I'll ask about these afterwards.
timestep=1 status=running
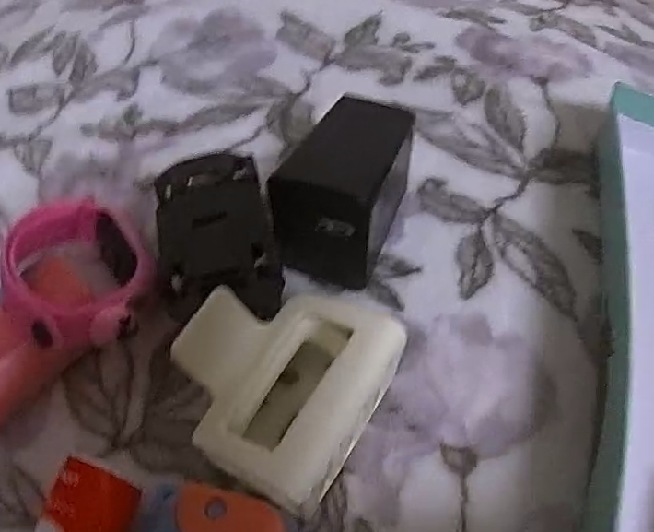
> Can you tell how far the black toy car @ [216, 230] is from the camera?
Looks like 16.4 centimeters.
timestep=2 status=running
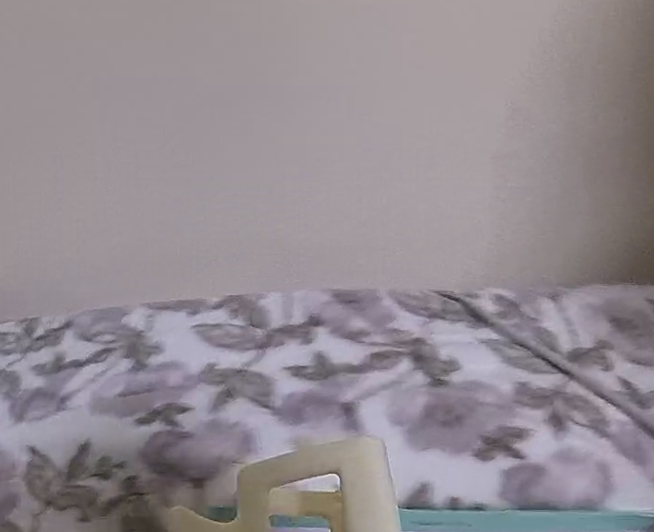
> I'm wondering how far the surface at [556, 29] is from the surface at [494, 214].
I get 15.4 centimeters.
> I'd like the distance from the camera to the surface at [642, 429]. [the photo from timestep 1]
The depth is 14.6 centimeters.
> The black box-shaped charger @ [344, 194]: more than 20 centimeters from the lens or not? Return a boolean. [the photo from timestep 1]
false
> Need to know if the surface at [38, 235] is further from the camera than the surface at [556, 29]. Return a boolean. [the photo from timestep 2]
true
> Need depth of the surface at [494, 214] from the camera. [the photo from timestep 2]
Estimated at 42.7 centimeters.
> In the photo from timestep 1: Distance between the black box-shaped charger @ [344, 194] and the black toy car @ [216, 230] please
About 3.9 centimeters, straight-line.
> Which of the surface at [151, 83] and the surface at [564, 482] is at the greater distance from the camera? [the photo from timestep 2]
The surface at [151, 83] is farther.
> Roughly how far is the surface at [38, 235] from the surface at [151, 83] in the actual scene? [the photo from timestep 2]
Roughly 17.0 centimeters.
